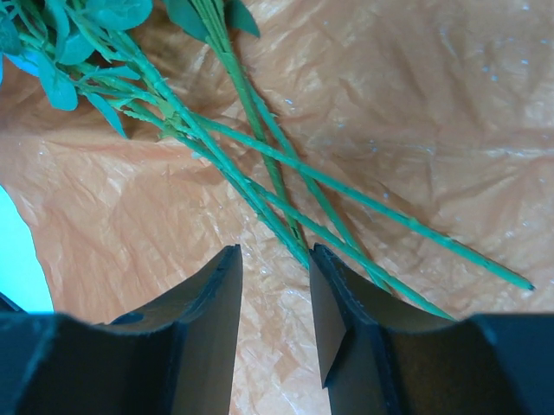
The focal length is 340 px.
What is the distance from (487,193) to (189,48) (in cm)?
17.8

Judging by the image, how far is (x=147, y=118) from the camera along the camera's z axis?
20.5cm

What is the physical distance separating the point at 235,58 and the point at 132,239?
0.517 feet

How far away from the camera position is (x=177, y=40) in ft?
0.653

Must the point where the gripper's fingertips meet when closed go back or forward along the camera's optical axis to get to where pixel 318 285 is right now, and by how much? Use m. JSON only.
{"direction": "back", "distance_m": 0.026}

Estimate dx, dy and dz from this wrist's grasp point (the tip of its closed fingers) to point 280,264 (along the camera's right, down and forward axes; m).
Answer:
(0.003, 0.015, 0.061)

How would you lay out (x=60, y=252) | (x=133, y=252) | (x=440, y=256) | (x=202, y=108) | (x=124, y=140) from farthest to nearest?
(x=60, y=252) > (x=133, y=252) > (x=124, y=140) > (x=202, y=108) > (x=440, y=256)

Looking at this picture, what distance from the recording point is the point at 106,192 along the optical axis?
0.253 m

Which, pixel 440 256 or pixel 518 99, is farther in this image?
pixel 440 256

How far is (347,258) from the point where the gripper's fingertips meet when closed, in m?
0.059

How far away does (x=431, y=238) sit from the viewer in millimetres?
170

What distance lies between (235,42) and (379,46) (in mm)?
78

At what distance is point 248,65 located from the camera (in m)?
0.186

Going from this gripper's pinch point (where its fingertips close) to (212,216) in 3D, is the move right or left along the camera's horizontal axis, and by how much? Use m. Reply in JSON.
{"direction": "left", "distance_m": 0.042}

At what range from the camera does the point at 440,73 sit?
5.96 inches

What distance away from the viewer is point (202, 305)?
3.20 inches

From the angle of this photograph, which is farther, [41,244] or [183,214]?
[41,244]

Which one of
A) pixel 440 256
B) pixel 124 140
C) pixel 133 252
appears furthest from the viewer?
pixel 133 252

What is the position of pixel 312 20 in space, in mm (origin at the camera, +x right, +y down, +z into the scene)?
(17, -96, 167)

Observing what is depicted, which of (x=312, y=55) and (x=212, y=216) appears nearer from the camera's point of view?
(x=312, y=55)

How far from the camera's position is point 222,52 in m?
0.171

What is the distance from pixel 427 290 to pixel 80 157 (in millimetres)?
254

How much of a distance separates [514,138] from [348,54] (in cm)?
8.5

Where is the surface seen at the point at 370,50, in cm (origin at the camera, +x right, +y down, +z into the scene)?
(4.4, -7.7, 16.1)

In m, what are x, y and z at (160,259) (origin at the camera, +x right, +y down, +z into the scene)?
(-0.087, 0.035, 0.250)

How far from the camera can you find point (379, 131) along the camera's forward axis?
0.551 feet

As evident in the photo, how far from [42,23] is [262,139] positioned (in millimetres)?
139
